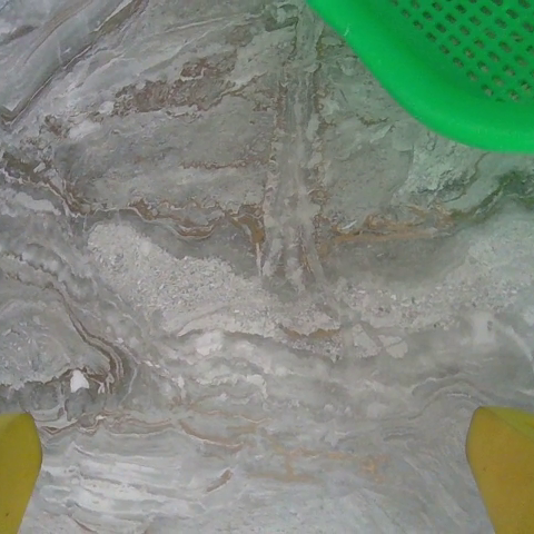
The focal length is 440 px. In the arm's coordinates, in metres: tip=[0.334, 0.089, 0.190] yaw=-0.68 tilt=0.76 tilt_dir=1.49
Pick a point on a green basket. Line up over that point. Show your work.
Green basket: pixel (501, 75)
Spot straight below the gripper: (401, 372)
Error right in the picture ≈ 0.065 m
Error up in the picture ≈ 0.157 m
Picture right, in the arm's axes = (cos(yaw), sin(yaw)) = (cos(-0.68), sin(-0.68)) = (0.778, -0.629)
Picture up, in the arm's axes = (-sin(yaw), cos(yaw)) = (0.629, 0.778)
Move = error right · picture right + error up · picture up = 0.065 · (0.778, -0.629) + 0.157 · (0.629, 0.778) = (0.149, 0.081) m
Goal = tip + move = (0.334, 0.089) + (0.149, 0.081) = (0.483, 0.170) m
Length of the move = √(0.149² + 0.081²) = 0.170 m
Lined up already (within 0.02 m)? 0.170 ≥ 0.02, so no
